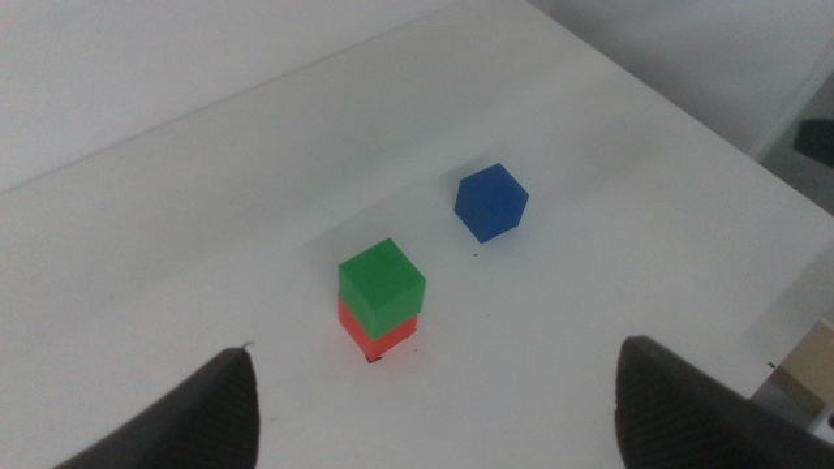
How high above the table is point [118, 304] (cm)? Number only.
0.0
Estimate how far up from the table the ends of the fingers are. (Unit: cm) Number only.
37.6
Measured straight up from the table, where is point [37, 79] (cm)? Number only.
10.8
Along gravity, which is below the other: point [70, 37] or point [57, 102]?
point [57, 102]
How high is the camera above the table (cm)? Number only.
49.0
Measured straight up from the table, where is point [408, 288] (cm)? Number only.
9.6
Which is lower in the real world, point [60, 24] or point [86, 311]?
point [86, 311]
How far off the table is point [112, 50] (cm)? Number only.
10.9
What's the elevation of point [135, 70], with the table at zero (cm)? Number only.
7.9
